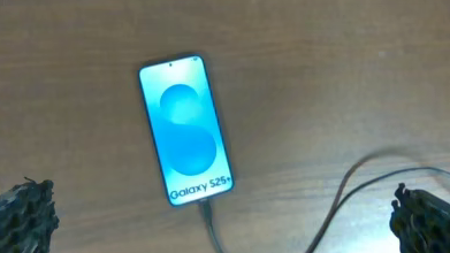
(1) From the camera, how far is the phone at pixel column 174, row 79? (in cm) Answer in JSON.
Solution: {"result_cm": 42.0}
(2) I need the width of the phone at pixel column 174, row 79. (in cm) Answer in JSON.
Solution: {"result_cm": 7.4}
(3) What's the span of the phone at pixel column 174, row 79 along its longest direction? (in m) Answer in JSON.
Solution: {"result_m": 0.157}
